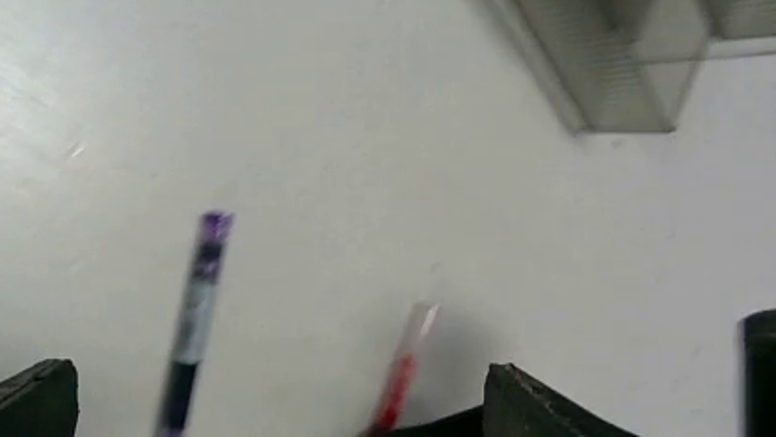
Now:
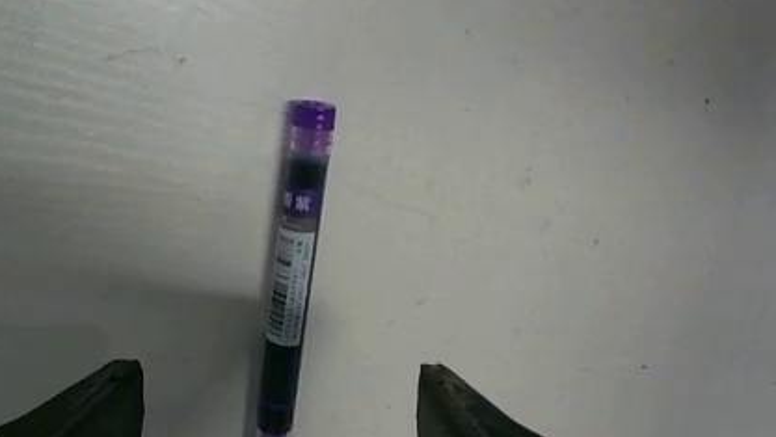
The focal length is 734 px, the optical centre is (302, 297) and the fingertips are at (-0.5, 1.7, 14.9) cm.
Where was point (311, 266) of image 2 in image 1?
[208, 312]
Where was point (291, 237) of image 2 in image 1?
[199, 289]
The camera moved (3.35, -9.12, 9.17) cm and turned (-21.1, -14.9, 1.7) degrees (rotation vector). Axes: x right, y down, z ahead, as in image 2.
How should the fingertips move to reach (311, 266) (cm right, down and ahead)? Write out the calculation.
In image 1: (208, 312)
Lens distortion: small
Without the rotation = (208, 312) rotated by (21.1, 14.9, -1.7) degrees = (399, 29)
Disparity in y = 29 - 266 = -237 px
Pixels from centre = 29 - 297 = -268 px
Depth = (focal length × move down - pixels from centre × move ahead) / disparity = (734 × (-9.12) - (-268) × 9.17) / (-237) = (-6694.08 - (-2457.56)) / (-237) = -4236.52 / (-237) = 17.9 cm
Right of the camera = (x - centre x) × depth / focal length = (311 - 302) × 17.9 / 734 = 0.2 cm
Down from the camera = (y - centre y) × depth / focal length = (266 - 297) × 17.9 / 734 = -0.8 cm
From the fingertips = (right, down, depth) - fingertips = (0.2, -0.8, 17.9) - (-0.5, 1.7, 14.9) = (0.7, -2.5, 3.0) cm
Would closing now pinch that exact spot? no
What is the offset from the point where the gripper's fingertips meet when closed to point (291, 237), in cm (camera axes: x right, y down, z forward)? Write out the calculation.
In image 1: (199, 289)
Lens distortion: small
Without the rotation = (199, 289) rotated by (21.1, 14.9, -1.7) degrees = (388, 4)
Disparity in y = 4 - 237 = -233 px
Pixels from centre = 4 - 297 = -293 px
Depth = (focal length × move down - pixels from centre × move ahead) / disparity = (734 × (-9.12) - (-293) × 9.17) / (-233) = (-6694.08 - (-2686.81)) / (-233) = -4007.27 / (-233) = 17.2 cm
Right of the camera = (x - centre x) × depth / focal length = (291 - 302) × 17.2 / 734 = -0.3 cm
Down from the camera = (y - centre y) × depth / focal length = (237 - 297) × 17.2 / 734 = -1.4 cm
From the fingertips = (right, down, depth) - fingertips = (-0.3, -1.4, 17.2) - (-0.5, 1.7, 14.9) = (0.2, -3.1, 2.3) cm
Would closing now pinch that exact spot? no
